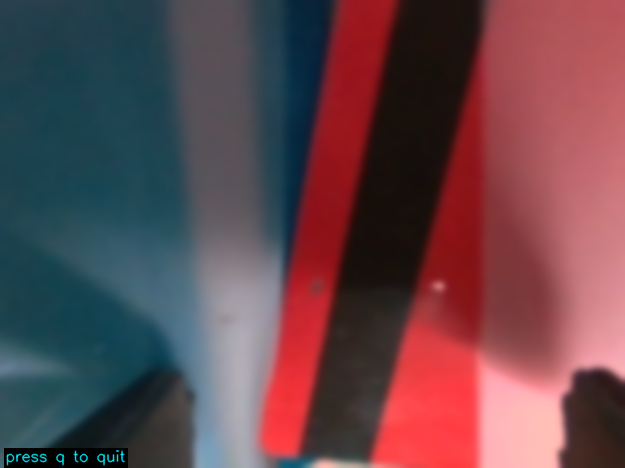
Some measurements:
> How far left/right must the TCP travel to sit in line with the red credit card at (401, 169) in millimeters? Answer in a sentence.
The TCP must translate sideways to align with the red credit card at (401, 169), by 3 mm to the right.
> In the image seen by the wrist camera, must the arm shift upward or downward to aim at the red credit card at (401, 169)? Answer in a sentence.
To point straight at the red credit card at (401, 169), the robot's hand shifts in its camera picture up.
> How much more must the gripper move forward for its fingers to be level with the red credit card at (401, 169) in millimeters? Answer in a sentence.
Depth-wise, along the approach, the red credit card at (401, 169) lies in front of the fingers by 6 mm.
